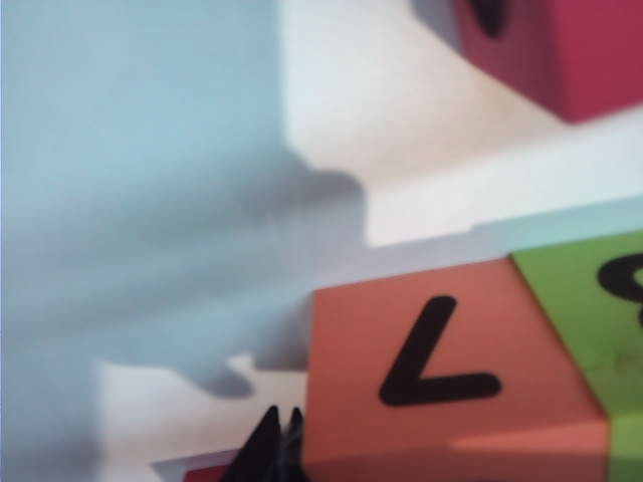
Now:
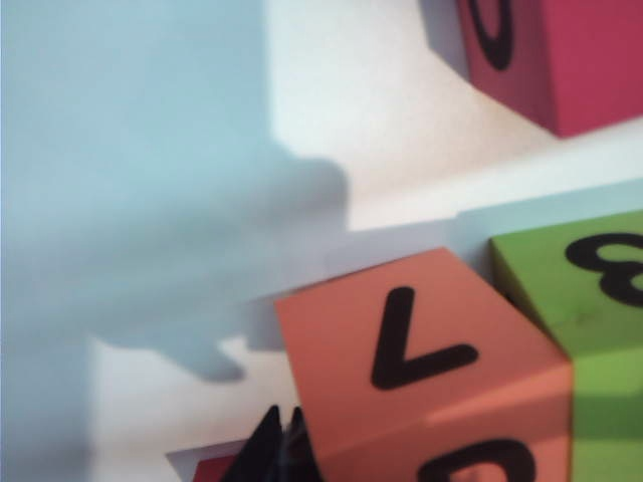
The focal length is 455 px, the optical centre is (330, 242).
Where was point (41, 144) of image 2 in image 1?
out of view
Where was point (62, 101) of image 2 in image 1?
out of view
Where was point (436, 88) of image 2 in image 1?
[425, 66]
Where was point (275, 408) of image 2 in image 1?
on the gripper
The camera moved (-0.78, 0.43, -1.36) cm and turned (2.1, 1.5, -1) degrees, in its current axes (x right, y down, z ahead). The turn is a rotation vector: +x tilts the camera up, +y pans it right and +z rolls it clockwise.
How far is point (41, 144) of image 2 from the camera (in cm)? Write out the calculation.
In image 1: out of view, so can't triangulate
Estimated depth ≈ 11.7 cm
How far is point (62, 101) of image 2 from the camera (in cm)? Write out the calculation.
In image 1: out of view, so can't triangulate
Estimated depth ≈ 11.2 cm
